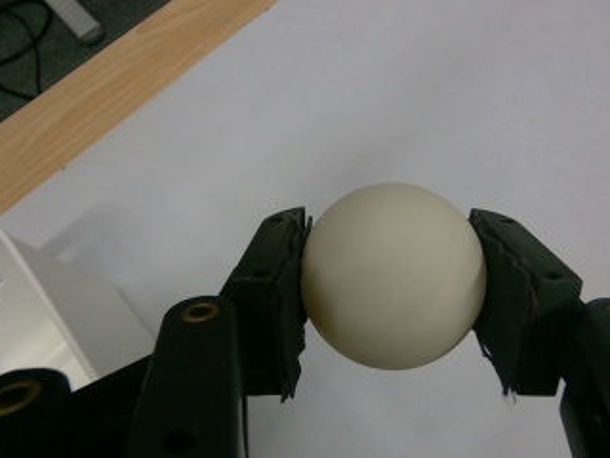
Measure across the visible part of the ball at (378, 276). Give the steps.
Actual span ≈ 3.9 cm
Endpoints: (302, 276), (485, 276)
Span in the image = 485 − 302 = 183 px
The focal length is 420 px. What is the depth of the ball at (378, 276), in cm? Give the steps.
Depth = focal length × actual span / span in the image = 420 × 3.9 / 183 = 9.0 cm
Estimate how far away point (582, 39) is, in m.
0.307
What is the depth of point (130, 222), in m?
0.278
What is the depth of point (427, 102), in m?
0.296
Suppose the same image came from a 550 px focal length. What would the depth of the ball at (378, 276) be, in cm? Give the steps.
Depth = focal length × actual span / span in the image = 550 × 3.9 / 183 = 11.7 cm
